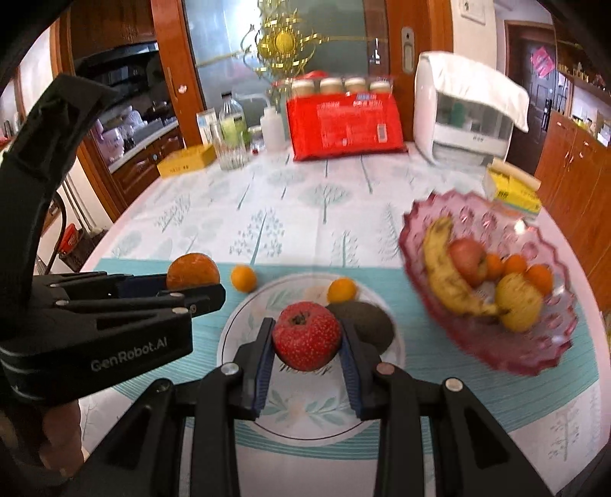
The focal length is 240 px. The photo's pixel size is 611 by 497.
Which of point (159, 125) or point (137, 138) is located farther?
point (159, 125)

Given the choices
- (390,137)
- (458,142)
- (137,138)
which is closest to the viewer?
(458,142)

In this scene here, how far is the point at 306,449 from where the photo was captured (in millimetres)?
165

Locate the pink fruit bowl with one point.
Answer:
[535,344]

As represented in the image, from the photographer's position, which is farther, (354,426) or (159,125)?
(159,125)

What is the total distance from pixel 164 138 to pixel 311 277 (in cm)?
177.7

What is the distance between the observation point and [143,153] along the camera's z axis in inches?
46.13

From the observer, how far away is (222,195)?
46.5 cm

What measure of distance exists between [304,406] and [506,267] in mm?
298

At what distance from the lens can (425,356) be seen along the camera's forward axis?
0.694 feet

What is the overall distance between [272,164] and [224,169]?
13.1cm

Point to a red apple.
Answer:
(306, 335)

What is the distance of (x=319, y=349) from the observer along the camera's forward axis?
3.71 inches

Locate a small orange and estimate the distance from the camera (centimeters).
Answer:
[341, 290], 25.0 centimeters

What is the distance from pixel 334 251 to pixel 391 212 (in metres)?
0.134

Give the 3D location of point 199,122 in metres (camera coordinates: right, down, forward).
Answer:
(-0.350, -0.458, 0.606)

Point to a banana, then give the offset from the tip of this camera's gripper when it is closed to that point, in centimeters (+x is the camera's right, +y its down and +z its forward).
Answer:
(446, 267), offset (14.5, -3.1, 8.2)

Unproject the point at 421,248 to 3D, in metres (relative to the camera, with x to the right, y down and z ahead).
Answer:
(0.133, -0.017, 0.245)

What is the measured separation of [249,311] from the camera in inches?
10.71

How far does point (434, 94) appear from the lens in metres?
0.345

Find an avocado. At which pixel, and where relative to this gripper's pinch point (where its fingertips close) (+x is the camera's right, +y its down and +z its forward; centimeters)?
(368, 319), offset (5.4, 1.3, 6.8)

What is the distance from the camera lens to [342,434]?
0.172m
